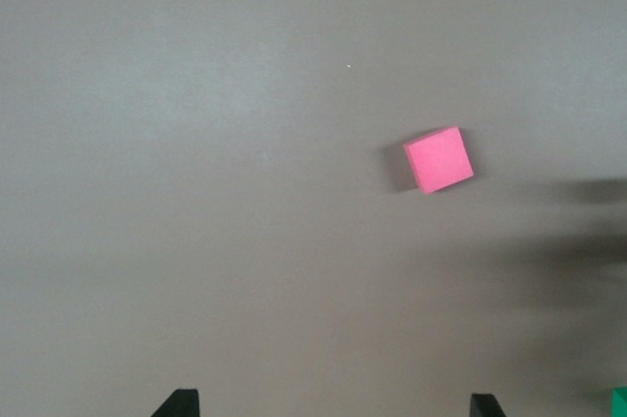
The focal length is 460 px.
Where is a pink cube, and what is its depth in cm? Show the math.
Pixel: (437, 156)
Opposite edges: (413, 169), (465, 150)
Size in pixels = √((465 − 413)² + (169 − 150)²) = 55 px
Actual size ≈ 6.2 cm
Distance = focal length × actual size / size in pixels = 460 × 6.2 / 55 = 51.9 cm
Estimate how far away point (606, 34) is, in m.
0.540
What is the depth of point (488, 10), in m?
0.534
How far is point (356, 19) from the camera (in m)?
0.537
